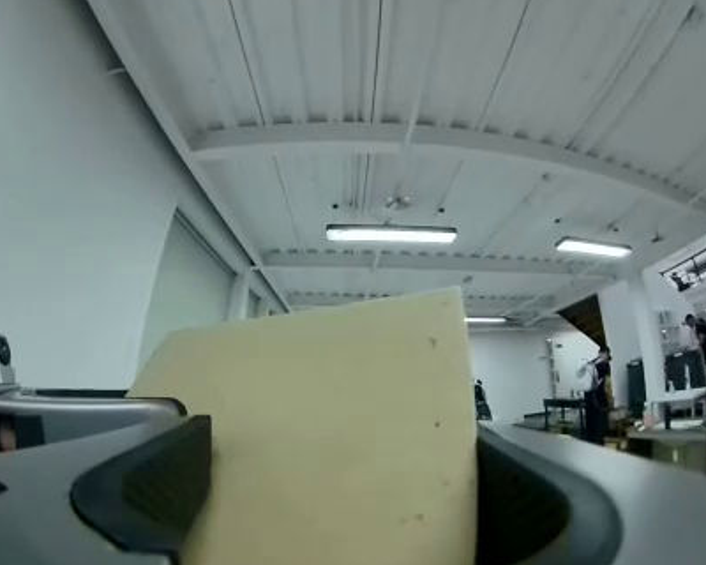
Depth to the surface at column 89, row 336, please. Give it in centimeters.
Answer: Roughly 91.2 cm from the viewpoint.
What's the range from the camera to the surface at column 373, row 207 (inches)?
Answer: Close to 96.2 in.
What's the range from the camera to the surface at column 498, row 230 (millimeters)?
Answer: Its depth is about 2736 mm.
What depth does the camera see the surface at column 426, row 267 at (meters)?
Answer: 3.314 m, roughly.
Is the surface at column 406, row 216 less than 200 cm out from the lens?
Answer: No
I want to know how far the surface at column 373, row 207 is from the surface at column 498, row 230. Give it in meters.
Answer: Looks like 1.439 m.
